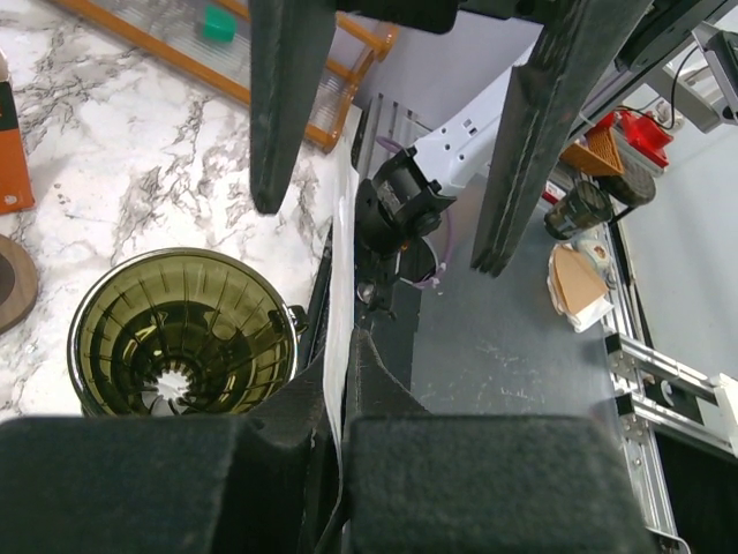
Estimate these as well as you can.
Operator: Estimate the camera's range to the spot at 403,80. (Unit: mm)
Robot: approx. 753 millimeters
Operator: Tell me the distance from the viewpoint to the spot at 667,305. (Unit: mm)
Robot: approx. 2426 millimeters
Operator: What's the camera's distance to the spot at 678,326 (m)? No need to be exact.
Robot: approx. 2.32 meters
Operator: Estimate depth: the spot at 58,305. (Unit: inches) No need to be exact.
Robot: approx. 15 inches
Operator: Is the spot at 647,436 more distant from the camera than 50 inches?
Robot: no
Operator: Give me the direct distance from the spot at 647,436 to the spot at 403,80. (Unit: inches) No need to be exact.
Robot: approx. 28 inches
